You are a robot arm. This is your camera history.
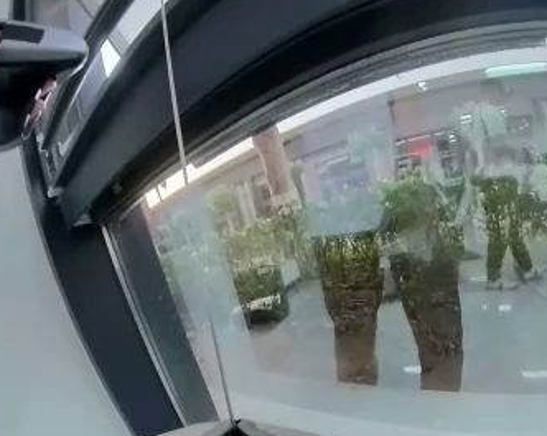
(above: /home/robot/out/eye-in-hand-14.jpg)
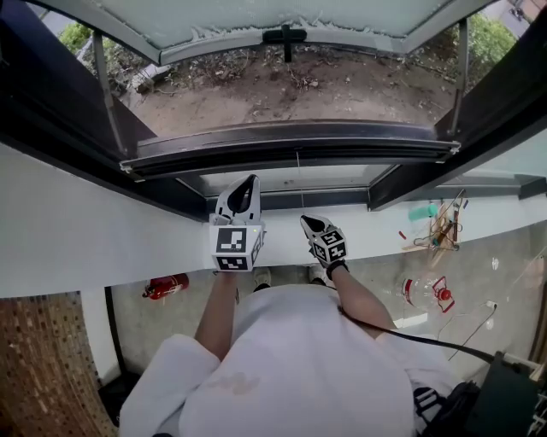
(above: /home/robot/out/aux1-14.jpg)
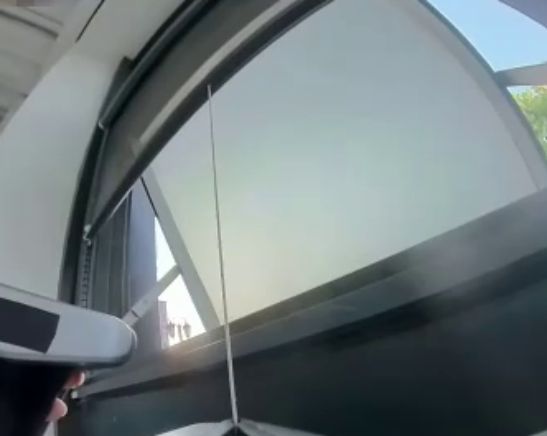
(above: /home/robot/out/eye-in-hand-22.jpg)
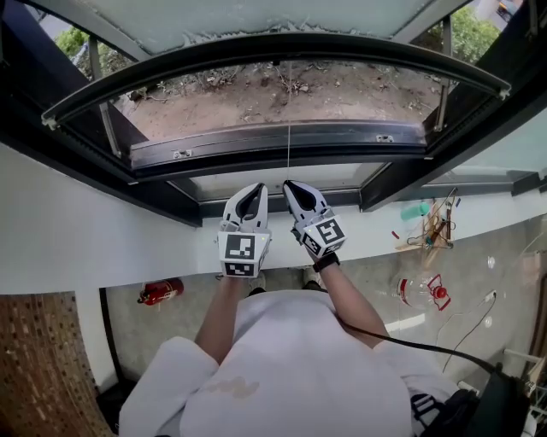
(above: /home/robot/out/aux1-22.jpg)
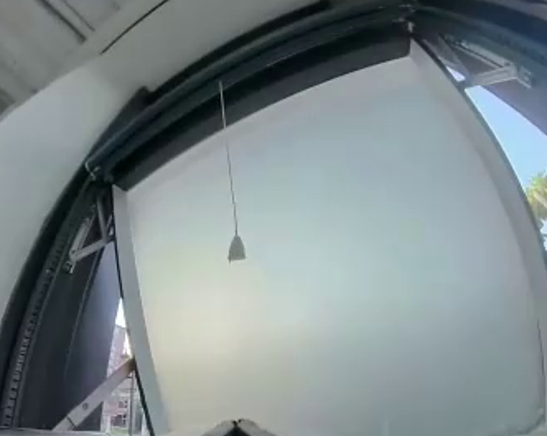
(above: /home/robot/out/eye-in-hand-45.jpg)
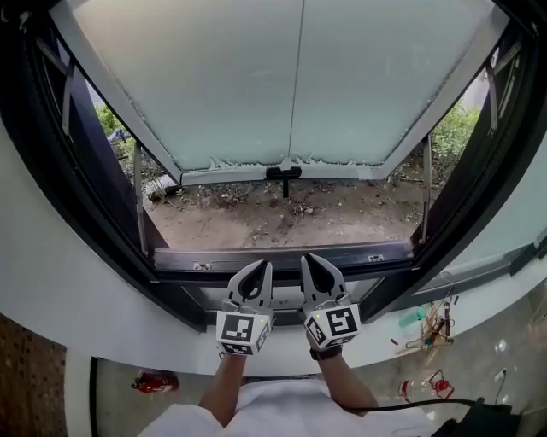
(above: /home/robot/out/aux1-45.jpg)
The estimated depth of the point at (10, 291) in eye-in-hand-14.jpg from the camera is 29.8 cm.
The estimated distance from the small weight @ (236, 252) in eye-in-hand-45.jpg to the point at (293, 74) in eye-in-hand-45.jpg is 37.8 cm.
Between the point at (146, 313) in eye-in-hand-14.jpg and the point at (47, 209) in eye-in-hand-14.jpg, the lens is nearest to the point at (47, 209) in eye-in-hand-14.jpg.
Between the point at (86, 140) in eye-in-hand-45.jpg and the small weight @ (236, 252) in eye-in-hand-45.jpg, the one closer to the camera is the small weight @ (236, 252) in eye-in-hand-45.jpg.
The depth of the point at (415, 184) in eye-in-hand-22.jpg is 44.2 cm.
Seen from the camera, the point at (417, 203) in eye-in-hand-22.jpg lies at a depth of 43.6 cm.
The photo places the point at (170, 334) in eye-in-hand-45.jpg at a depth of 45.8 cm.
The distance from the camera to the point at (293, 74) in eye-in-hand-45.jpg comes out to 51.3 cm.
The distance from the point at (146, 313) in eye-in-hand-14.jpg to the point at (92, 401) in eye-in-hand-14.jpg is 23.1 cm.
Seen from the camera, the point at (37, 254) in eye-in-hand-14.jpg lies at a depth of 35.7 cm.
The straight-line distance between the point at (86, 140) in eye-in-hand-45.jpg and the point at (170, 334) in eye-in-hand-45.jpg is 66.7 cm.
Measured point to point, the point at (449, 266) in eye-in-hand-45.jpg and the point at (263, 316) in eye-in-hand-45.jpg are 32.2 cm apart.
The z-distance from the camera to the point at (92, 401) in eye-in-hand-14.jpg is 33.5 cm.
